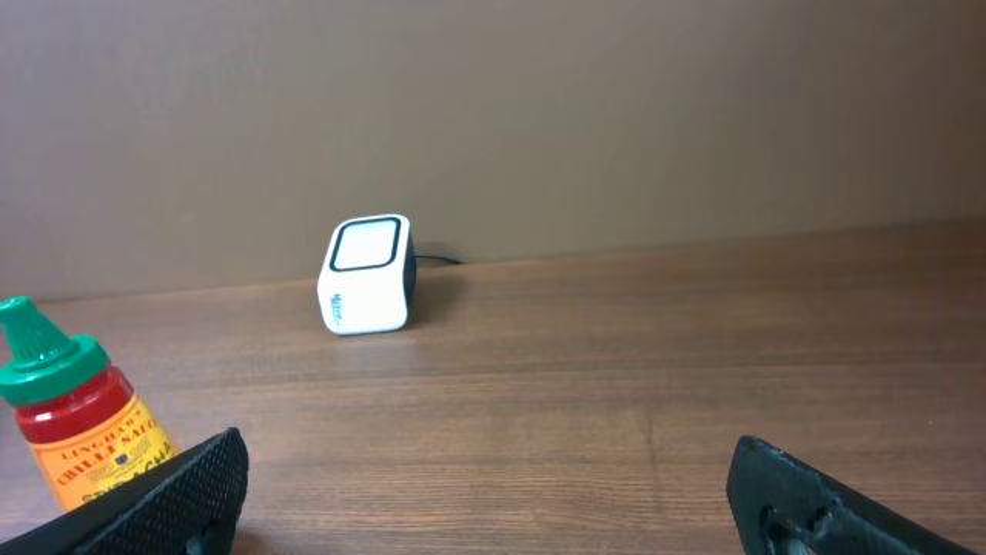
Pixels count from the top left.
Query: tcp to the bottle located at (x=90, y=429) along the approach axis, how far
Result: About 4.2 inches
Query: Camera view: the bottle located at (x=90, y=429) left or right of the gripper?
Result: Left
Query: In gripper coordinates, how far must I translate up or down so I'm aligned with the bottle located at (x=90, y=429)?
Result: 3.6 inches down
